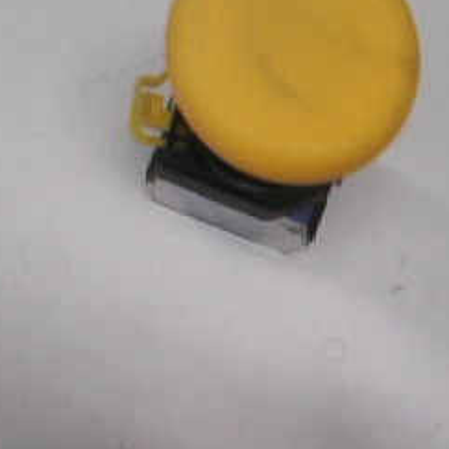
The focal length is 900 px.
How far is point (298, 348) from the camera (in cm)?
20.4
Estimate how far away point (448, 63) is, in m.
0.218
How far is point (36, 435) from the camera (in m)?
0.192
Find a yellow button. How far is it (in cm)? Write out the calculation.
Position in the image: (294, 43)
Endpoints: (167, 55), (418, 55)
Apparent size = 418 − 167 = 251 px
Real size ≈ 3.8 cm
Distance from the camera = focal length × real size ÷ apparent size = 900 × 3.8 ÷ 251 = 13.6 cm
